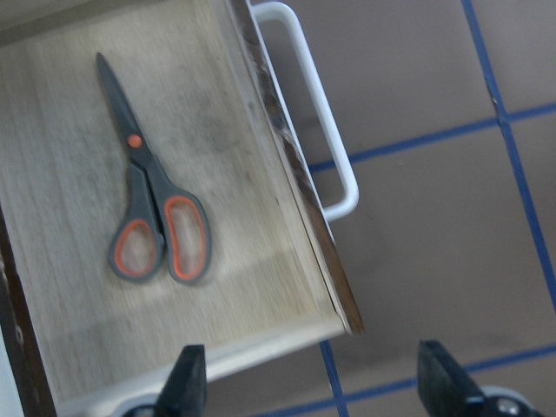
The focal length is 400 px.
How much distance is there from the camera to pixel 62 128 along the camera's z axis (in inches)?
12.53

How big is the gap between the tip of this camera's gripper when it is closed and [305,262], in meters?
0.151

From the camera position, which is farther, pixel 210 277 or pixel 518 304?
pixel 518 304

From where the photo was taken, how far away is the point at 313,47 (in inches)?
17.15

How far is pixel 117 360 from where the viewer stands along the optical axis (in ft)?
1.016

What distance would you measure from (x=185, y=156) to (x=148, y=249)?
0.256 ft

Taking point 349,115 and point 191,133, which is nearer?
point 191,133

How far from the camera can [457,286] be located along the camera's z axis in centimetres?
41.4

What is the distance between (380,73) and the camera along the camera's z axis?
1.405 feet

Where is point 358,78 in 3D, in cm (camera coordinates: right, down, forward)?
(8.4, -14.0, 43.0)

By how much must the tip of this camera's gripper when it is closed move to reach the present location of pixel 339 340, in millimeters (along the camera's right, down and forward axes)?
(51, 78, 261)

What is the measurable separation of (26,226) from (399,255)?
0.340 metres

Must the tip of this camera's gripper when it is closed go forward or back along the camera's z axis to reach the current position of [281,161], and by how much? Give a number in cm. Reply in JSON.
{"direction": "forward", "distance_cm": 11.9}

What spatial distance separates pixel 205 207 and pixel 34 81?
170 mm

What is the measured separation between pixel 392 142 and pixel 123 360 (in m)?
0.324

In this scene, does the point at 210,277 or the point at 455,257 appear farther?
the point at 455,257

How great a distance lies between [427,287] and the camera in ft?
1.365

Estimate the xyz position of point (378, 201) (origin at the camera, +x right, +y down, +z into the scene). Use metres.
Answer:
(0.104, -0.008, 0.424)

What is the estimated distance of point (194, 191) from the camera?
320 mm

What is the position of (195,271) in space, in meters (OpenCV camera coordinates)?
(-0.065, 0.047, 0.311)

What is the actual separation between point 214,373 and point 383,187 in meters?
0.256

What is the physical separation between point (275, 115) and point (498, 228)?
0.280 meters

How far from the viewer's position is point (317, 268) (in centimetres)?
29.4

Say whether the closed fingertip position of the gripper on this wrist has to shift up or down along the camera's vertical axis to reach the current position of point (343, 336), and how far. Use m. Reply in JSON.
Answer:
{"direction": "down", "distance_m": 0.075}

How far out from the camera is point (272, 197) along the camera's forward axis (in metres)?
0.321
